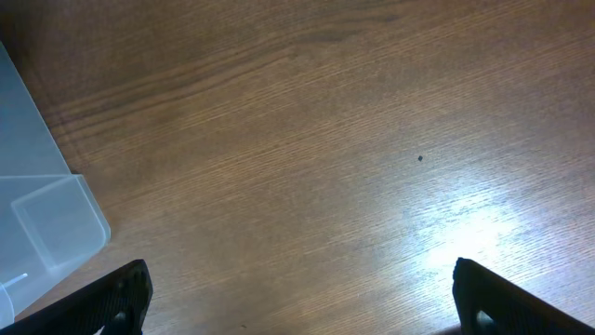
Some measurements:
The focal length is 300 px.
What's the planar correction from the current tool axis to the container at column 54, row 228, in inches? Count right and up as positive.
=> -9.2, -4.1
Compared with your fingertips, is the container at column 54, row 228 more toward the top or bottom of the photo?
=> top
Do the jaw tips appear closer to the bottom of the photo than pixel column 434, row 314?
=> no
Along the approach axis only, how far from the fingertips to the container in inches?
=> 6.5
